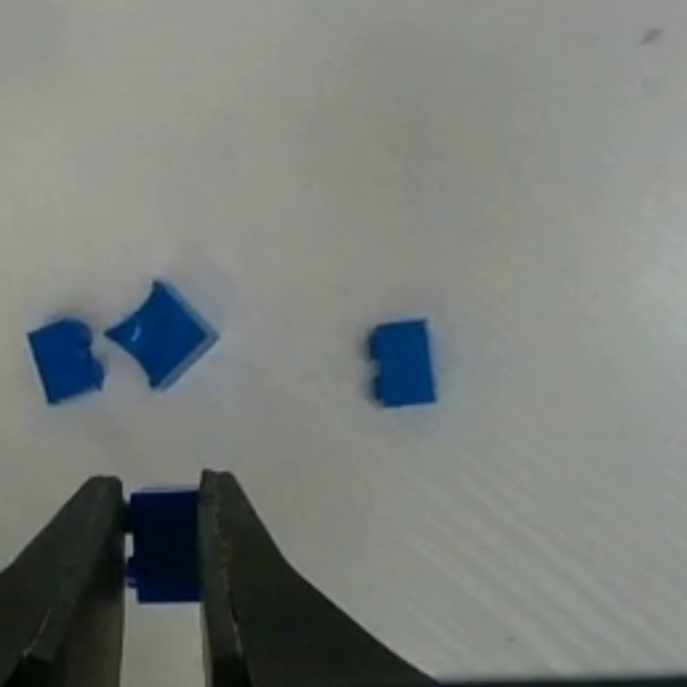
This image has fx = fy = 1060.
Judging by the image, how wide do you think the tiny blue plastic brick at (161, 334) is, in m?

0.016 m.

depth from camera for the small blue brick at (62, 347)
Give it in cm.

21.7 cm.

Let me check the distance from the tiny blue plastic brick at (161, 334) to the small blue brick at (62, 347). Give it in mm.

21 mm.

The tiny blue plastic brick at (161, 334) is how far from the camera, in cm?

21.3 cm.

